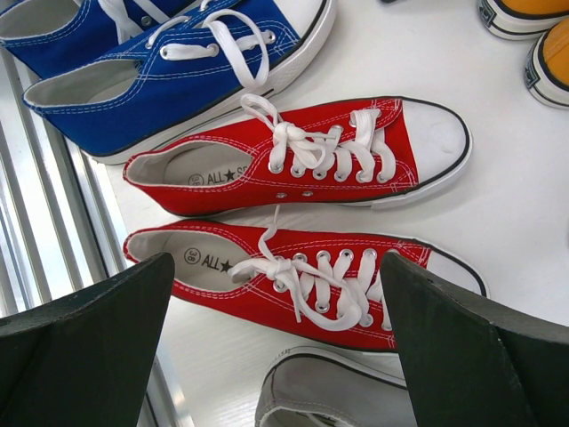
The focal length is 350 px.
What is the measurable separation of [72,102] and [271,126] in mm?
154

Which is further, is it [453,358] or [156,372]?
[156,372]

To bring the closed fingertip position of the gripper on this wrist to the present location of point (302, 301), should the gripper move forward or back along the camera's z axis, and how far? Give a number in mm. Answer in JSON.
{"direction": "forward", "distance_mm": 67}

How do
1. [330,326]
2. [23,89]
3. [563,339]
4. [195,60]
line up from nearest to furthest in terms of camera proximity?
[563,339], [330,326], [195,60], [23,89]

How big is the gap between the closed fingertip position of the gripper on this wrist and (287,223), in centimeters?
14.5

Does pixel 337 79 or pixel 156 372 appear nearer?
pixel 156 372

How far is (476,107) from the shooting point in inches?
11.67

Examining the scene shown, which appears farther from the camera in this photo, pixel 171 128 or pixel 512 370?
pixel 171 128

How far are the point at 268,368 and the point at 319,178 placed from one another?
0.15 metres

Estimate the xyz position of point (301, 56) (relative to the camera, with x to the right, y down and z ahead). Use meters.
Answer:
(0.014, -0.132, 0.286)

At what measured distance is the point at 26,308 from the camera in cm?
29.9

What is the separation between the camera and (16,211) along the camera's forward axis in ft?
1.03

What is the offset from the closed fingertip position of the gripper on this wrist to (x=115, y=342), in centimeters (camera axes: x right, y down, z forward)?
(-4.4, 1.5, -5.1)

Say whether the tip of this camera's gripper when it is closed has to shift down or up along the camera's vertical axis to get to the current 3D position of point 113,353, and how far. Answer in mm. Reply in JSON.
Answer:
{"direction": "down", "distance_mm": 18}

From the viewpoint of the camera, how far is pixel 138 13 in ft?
0.92

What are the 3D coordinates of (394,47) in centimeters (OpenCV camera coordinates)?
(9.9, -15.1, 31.0)

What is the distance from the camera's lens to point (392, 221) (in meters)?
0.29

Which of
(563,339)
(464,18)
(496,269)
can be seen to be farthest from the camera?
(464,18)

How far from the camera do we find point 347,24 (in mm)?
317

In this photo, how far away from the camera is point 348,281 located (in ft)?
0.77

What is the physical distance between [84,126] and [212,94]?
0.326 ft

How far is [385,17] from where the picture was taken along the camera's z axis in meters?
0.32

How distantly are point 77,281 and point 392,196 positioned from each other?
10.75 inches

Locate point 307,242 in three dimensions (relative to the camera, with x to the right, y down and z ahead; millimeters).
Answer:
(16, 18, 240)

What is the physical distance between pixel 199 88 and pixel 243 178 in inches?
3.69

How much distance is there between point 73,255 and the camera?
30.4cm

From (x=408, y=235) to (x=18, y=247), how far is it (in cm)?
34.1
